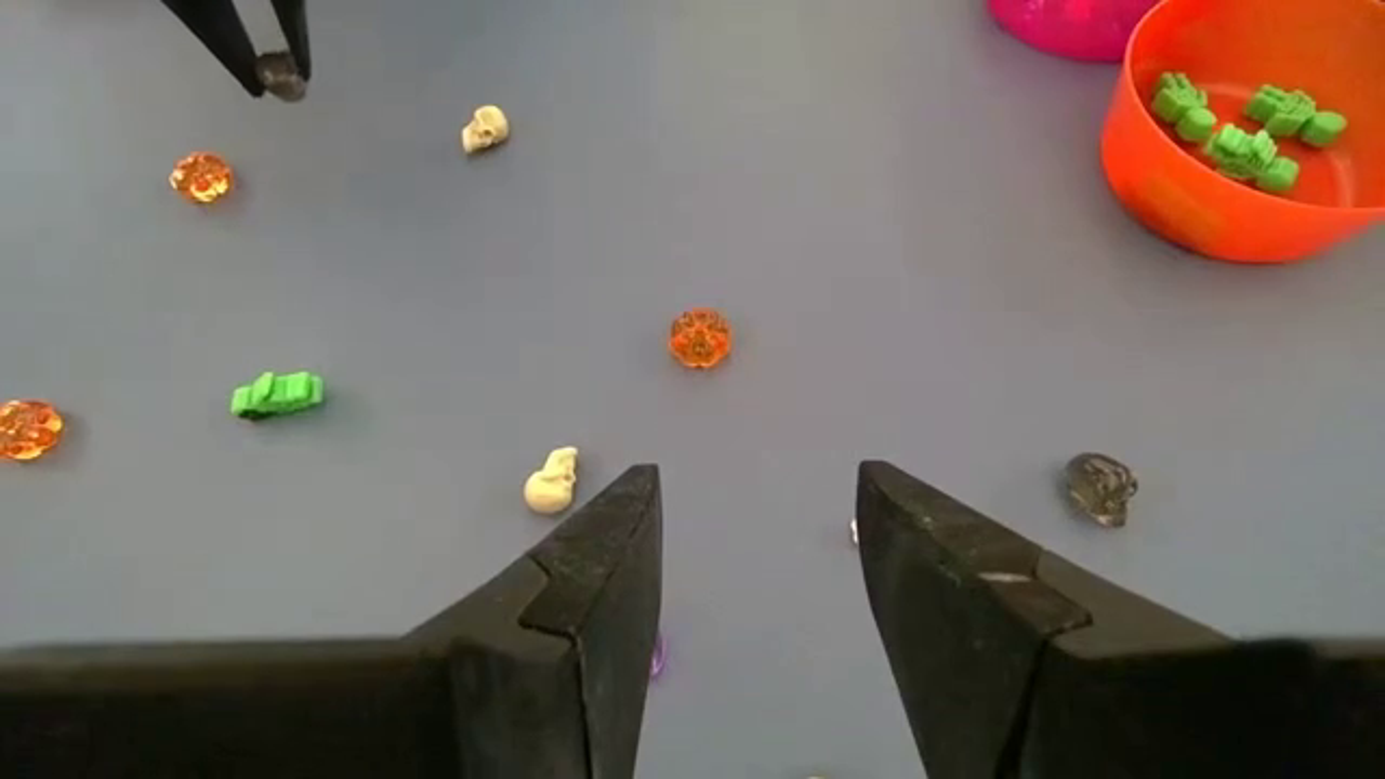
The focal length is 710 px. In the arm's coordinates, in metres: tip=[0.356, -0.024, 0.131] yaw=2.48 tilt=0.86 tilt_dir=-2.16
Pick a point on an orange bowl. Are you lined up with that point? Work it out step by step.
Orange bowl: at (1295, 44)
Going straight down, the gripper lands at: (752, 642)
Offset right in the image ≈ 0.231 m
Offset up in the image ≈ 0.226 m
Image right, in the arm's axes = (cos(yaw), sin(yaw)) = (cos(2.48), sin(2.48)) = (-0.789, 0.614)
Image up, in the arm's axes = (-sin(yaw), cos(yaw)) = (-0.614, -0.789)
Move = offset right × image right + offset up × image up = 0.231 × (-0.789, 0.614) + 0.226 × (-0.614, -0.789) = (-0.321, -0.036) m
New position = tip + move = (0.356, -0.024) + (-0.321, -0.036) = (0.035, -0.060) m
Length of the move = √((-0.321)² + (-0.036)²) = 0.323 m
Lined up (within 0.02 m)? 0.323 ≥ 0.02, so no
